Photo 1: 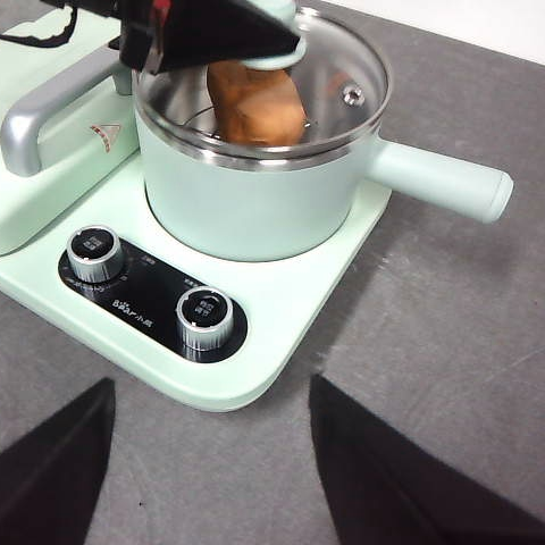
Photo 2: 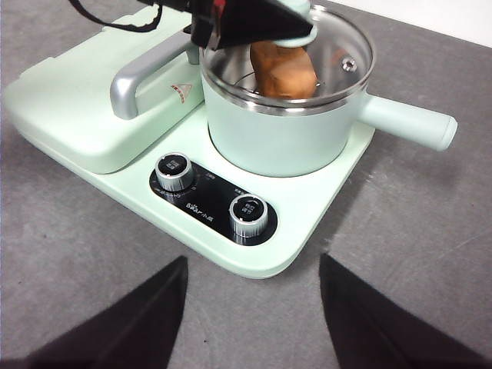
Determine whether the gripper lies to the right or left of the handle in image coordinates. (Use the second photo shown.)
Left.

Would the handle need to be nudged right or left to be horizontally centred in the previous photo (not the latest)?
Left.

